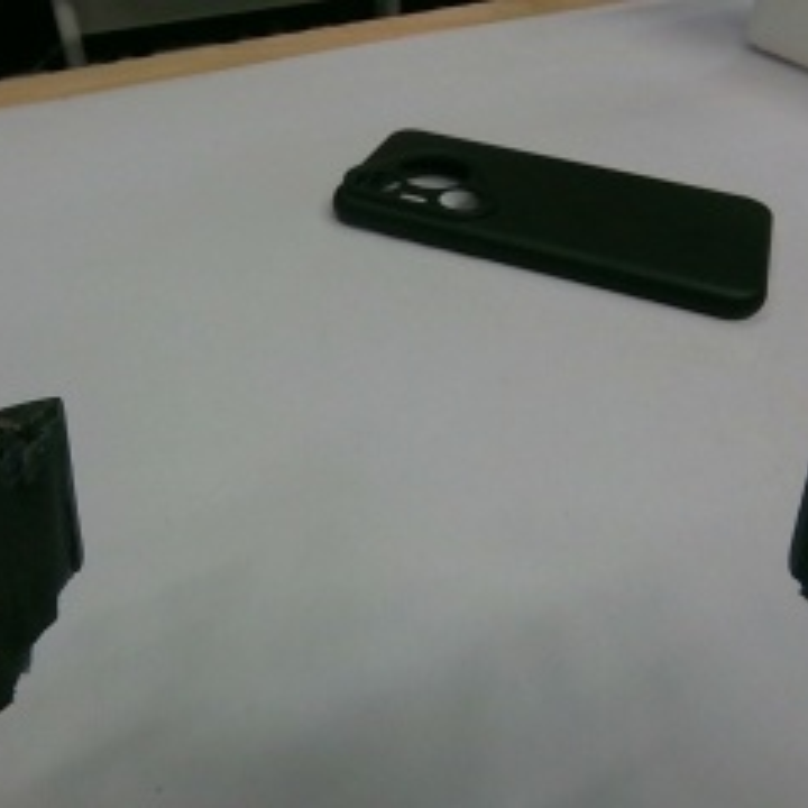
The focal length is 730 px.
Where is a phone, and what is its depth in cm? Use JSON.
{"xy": [563, 213], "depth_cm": 28.2}
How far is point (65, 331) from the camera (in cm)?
24.3
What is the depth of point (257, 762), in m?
0.147
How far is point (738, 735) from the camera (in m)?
0.152
